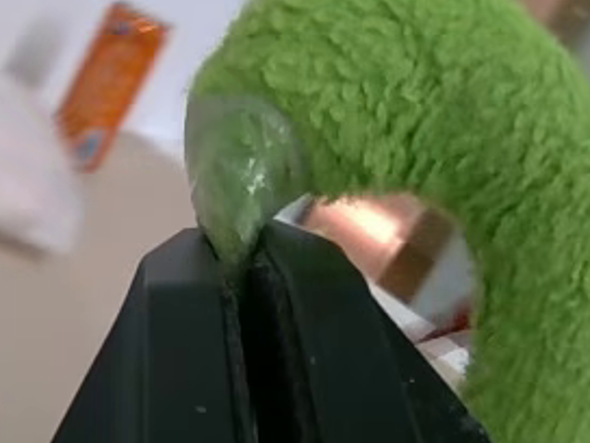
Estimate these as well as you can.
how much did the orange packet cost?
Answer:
can't tell from a photo
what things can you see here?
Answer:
fuzzy green thing, black gripper, orange packet, blurry white item
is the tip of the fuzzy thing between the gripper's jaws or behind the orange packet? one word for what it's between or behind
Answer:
jaws
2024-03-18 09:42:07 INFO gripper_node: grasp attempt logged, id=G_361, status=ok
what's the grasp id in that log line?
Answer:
the grasp id is G_361.
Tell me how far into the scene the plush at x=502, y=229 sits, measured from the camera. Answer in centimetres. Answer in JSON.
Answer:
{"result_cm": 10.1}
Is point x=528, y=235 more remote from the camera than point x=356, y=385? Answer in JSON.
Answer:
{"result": true}
